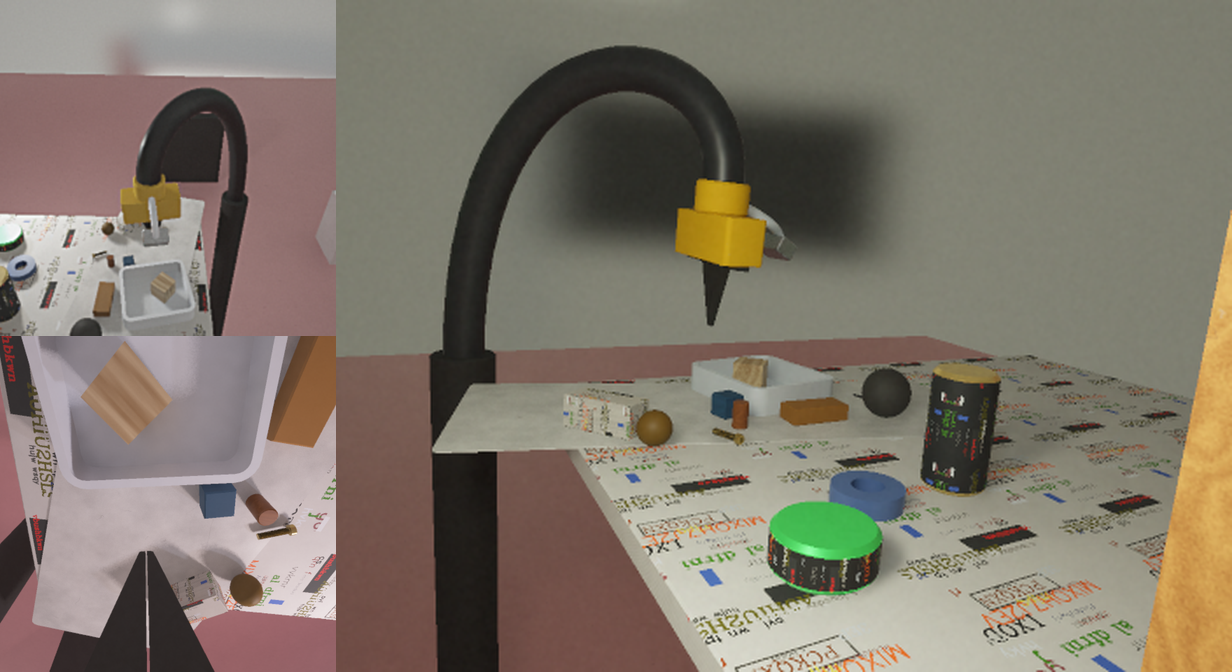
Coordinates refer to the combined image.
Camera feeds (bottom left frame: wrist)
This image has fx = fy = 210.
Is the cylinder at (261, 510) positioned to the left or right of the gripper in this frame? Right
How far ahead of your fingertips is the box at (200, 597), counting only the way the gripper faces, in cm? 6.8 cm
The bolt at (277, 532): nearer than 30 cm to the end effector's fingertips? Yes
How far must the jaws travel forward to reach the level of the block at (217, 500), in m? 0.072 m
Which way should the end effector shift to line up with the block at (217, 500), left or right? Right
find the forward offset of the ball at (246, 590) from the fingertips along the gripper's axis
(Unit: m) 0.068 m
